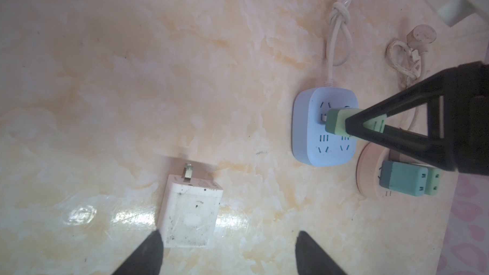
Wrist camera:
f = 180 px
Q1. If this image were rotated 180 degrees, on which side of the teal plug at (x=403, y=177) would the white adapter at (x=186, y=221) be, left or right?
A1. Right.

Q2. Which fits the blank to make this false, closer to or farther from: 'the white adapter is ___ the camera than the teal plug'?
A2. Farther from.

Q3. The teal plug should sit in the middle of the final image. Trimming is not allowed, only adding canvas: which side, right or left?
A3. Right.

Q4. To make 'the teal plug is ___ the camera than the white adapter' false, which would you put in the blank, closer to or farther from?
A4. Closer to.

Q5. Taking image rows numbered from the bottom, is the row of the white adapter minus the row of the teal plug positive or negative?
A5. Negative.

